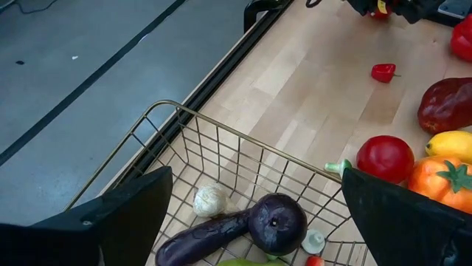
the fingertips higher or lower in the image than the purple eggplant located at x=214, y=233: higher
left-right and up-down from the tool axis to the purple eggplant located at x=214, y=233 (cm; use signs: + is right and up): (-4.0, -15.9)
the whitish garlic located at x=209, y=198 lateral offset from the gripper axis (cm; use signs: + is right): -4.8
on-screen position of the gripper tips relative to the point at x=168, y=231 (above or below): above
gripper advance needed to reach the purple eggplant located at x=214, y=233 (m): 0.140
